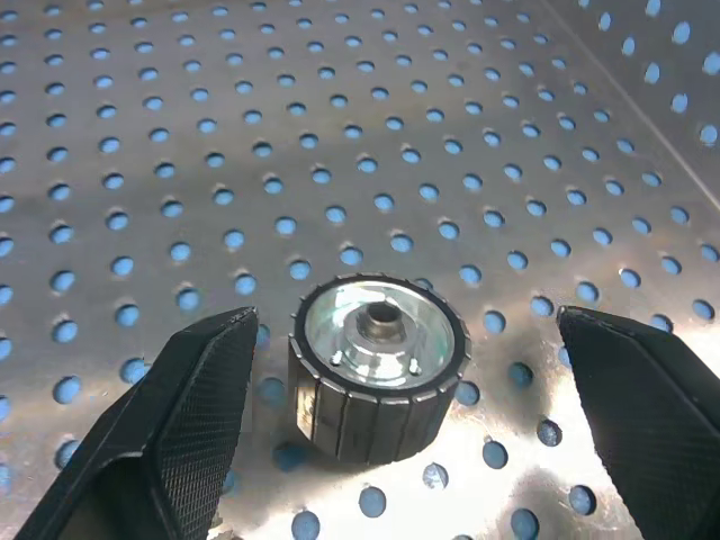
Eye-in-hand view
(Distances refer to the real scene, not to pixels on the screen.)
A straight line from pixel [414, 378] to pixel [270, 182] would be 91mm long.
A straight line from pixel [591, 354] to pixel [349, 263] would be 72mm long.
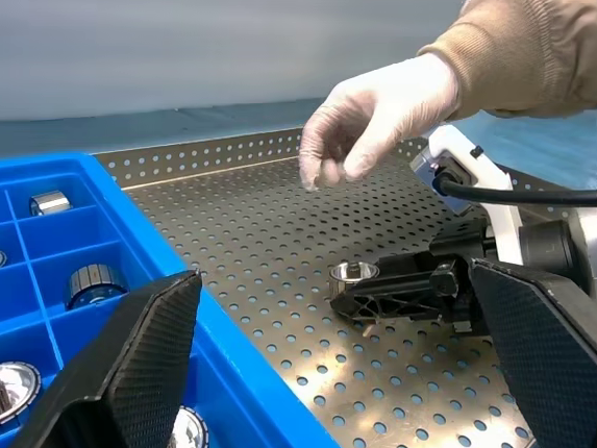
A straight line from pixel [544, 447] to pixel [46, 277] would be 251mm long.
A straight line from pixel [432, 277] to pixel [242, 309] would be 122mm long.
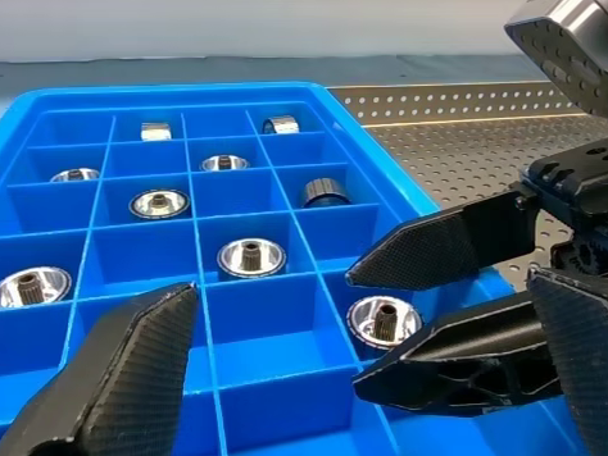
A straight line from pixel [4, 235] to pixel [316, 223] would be 163mm long.
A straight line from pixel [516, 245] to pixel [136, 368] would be 151mm long.
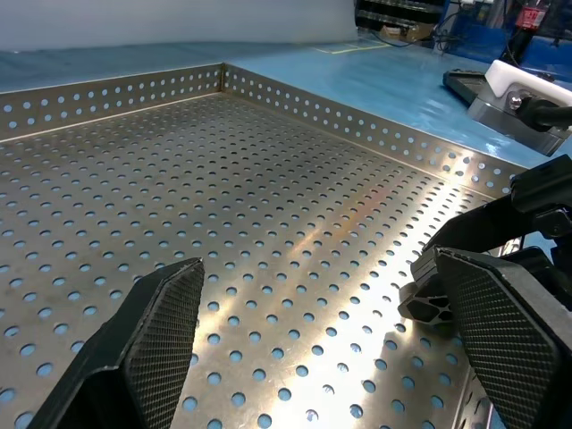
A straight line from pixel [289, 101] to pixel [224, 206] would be 221mm long.
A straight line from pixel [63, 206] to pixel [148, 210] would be 56mm long.
